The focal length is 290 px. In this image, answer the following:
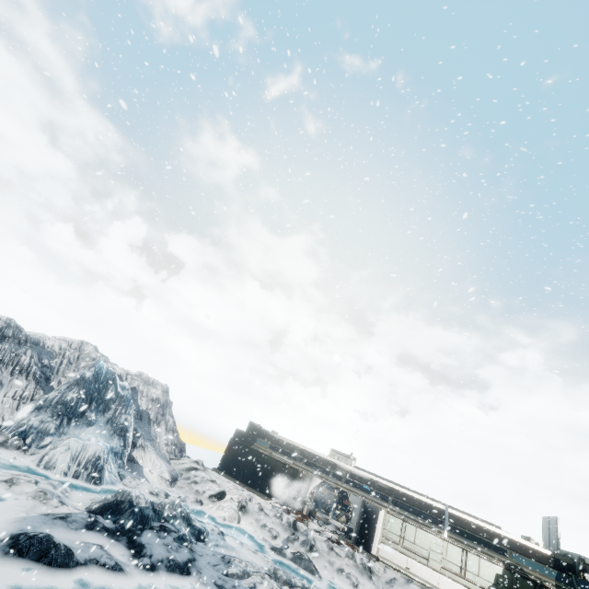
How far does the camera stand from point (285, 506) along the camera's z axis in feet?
73.9

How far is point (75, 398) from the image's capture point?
18391 mm

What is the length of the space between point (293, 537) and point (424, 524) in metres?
9.24

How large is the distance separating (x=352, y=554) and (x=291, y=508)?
612cm

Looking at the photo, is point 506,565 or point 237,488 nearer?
point 506,565

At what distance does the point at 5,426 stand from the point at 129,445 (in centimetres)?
691

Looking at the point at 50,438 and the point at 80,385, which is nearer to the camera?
the point at 50,438

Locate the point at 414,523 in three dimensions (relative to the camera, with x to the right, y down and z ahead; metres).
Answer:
(8.21, 15.63, 20.12)

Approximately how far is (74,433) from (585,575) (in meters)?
30.6

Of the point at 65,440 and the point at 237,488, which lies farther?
the point at 237,488

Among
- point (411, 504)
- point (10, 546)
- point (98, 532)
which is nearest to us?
point (10, 546)

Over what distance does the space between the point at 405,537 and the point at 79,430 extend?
21.8 m

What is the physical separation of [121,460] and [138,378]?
355 inches

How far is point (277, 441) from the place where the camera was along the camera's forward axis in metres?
28.5

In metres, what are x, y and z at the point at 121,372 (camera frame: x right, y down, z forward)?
(-15.02, 6.73, 25.50)

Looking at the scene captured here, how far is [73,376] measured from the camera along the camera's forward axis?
20.1 m

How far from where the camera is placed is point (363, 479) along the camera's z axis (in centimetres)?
2430

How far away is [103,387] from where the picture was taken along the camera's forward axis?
21031 mm

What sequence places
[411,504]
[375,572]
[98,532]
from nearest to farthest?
1. [98,532]
2. [375,572]
3. [411,504]

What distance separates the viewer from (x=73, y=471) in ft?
45.8

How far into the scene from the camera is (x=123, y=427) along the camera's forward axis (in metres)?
19.8

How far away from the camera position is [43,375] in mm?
19547

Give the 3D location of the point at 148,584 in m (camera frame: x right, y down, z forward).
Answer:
(-4.46, 8.87, 9.00)
